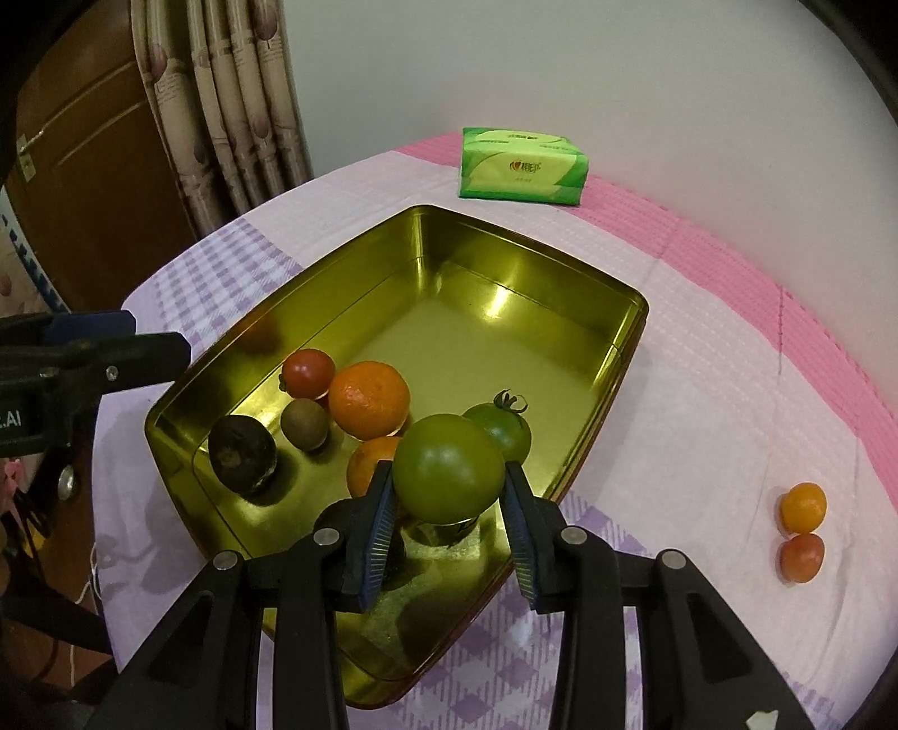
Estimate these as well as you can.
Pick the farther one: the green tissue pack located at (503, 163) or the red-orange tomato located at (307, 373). The green tissue pack
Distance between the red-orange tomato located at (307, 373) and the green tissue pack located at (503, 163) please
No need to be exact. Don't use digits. Eleven inches
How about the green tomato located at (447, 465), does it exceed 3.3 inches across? No
